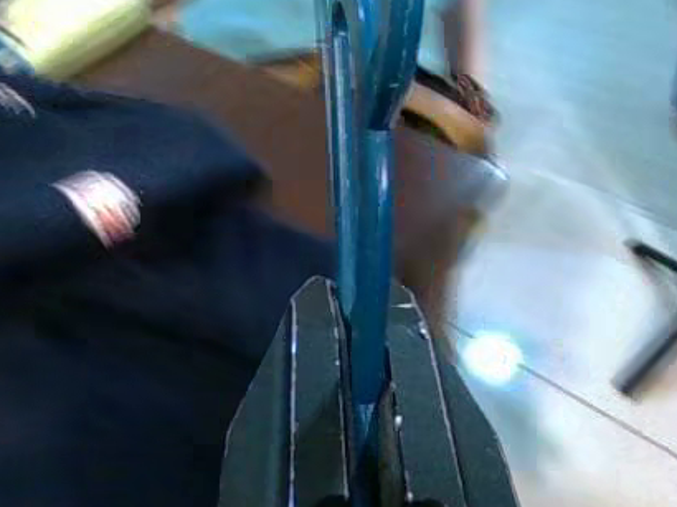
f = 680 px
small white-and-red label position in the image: (x=96, y=203)
